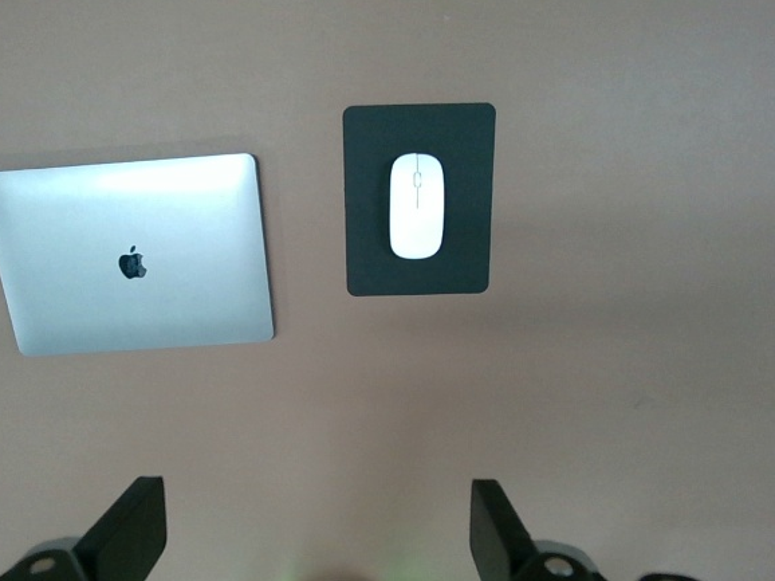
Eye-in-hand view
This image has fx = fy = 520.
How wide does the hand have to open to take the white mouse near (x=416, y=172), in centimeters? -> 5.6 centimeters
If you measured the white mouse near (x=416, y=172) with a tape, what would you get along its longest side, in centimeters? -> 11.1 centimeters
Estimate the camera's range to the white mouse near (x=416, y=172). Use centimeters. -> 55.0 centimeters
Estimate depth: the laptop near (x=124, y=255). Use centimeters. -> 58.5 centimeters
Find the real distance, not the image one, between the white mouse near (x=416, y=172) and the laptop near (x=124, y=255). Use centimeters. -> 33.8 centimeters
